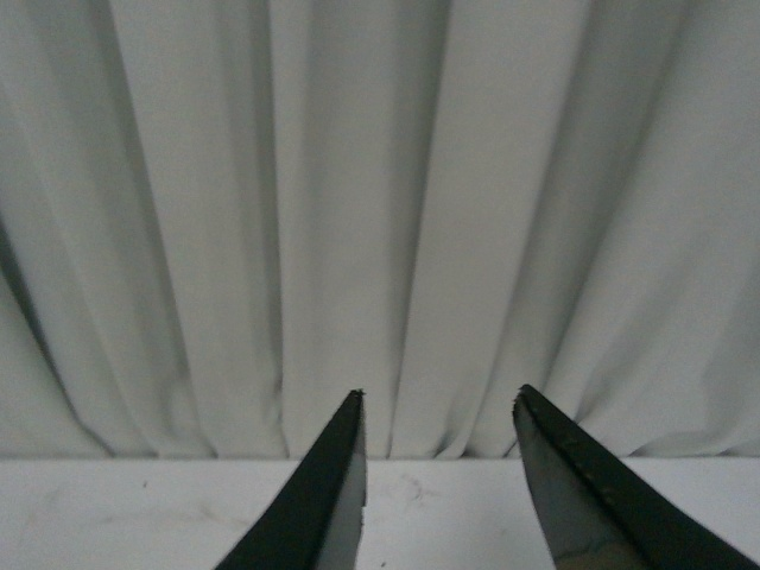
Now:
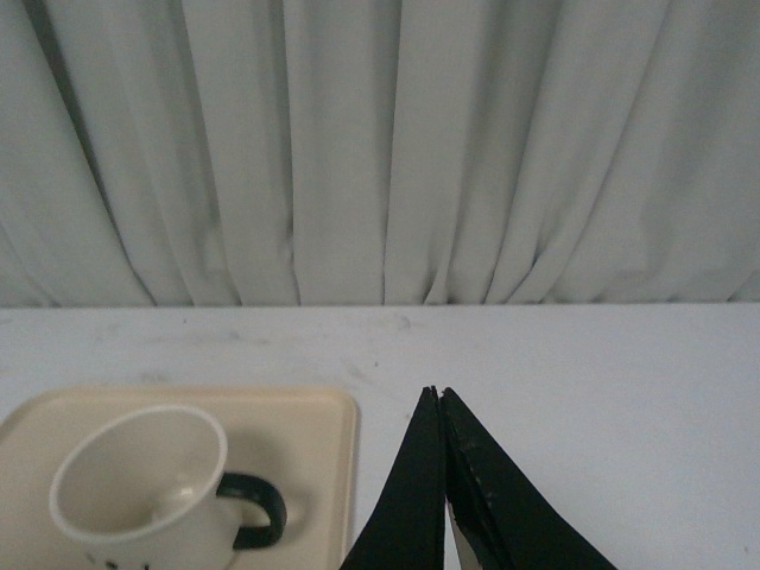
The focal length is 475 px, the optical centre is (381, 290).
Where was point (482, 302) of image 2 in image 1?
[505, 455]
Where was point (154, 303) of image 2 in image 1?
[110, 454]
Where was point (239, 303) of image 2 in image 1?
[214, 455]
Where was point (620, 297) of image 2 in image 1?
[668, 452]
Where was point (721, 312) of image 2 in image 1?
out of view
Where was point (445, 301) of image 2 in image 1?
[463, 454]
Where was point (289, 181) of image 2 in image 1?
[278, 341]
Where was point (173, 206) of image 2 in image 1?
[131, 368]
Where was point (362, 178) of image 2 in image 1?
[370, 338]
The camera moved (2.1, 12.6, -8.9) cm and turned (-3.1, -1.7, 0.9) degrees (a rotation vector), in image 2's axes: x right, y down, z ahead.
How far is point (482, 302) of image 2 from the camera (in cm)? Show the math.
Match in image 1: (505, 455)
Lens distortion: small
Without the rotation = (505, 455) rotated by (3.1, 1.7, -0.9) degrees = (520, 426)
Disparity in y = 426 - 302 = 124 px
Pixels from centre = 426 - 290 = 136 px
Depth = (focal length * move down - pixels from centre * move ahead) / disparity = (475 * 12.6 - 136 * (-8.9)) / 124 = (5985 - (-1210.4)) / 124 = 7195.4 / 124 = 58.0 cm
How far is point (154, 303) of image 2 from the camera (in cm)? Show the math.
Match in image 1: (110, 454)
Lens distortion: small
Without the rotation = (110, 454) rotated by (3.1, 1.7, -0.9) degrees = (135, 427)
Disparity in y = 427 - 303 = 124 px
Pixels from centre = 427 - 290 = 137 px
Depth = (focal length * move down - pixels from centre * move ahead) / disparity = (475 * 12.6 - 137 * (-8.9)) / 124 = (5985 - (-1219.3)) / 124 = 7204.3 / 124 = 58.1 cm
